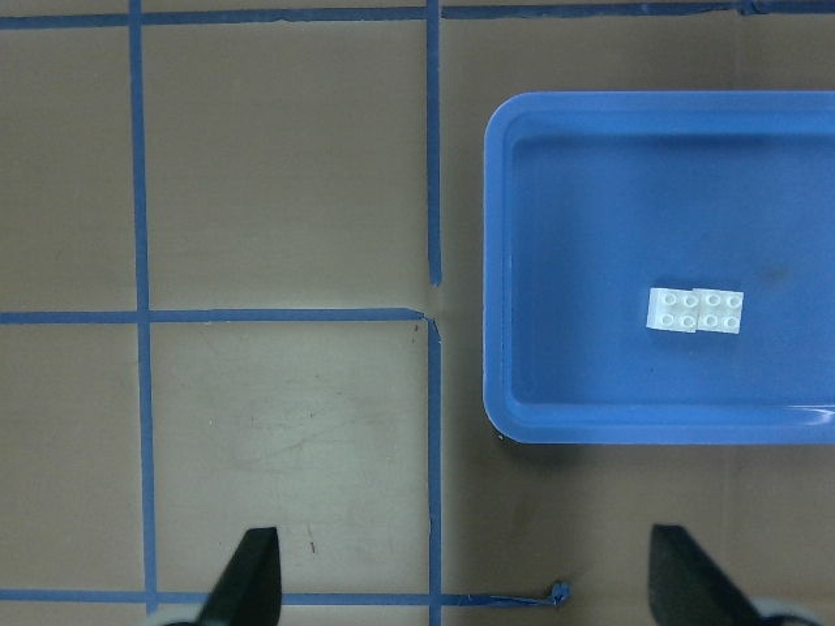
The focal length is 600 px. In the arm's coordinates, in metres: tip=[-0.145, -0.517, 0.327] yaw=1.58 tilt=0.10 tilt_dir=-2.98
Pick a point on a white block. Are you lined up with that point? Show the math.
White block: pixel (673, 307)
Spot straight below the gripper: (446, 381)
Gap right in the picture ≈ 0.177 m
Gap up in the picture ≈ 0.057 m
Picture right, in the arm's axes = (cos(yaw), sin(yaw)) = (cos(1.58), sin(1.58)) = (-0.009, 1.000)
Picture up, in the arm's axes = (-sin(yaw), cos(yaw)) = (-1.000, -0.009)
Move = gap right * picture right + gap up * picture up = 0.177 * (-0.009, 1.000) + 0.057 * (-1.000, -0.009) = (-0.059, 0.176) m
Target = tip + move = (-0.145, -0.517) + (-0.059, 0.176) = (-0.204, -0.341) m
Length of the move = sqrt((-0.059)^2 + 0.176^2) = 0.186 m
Lined up (within 0.02 m)? 0.186 >= 0.02, so no
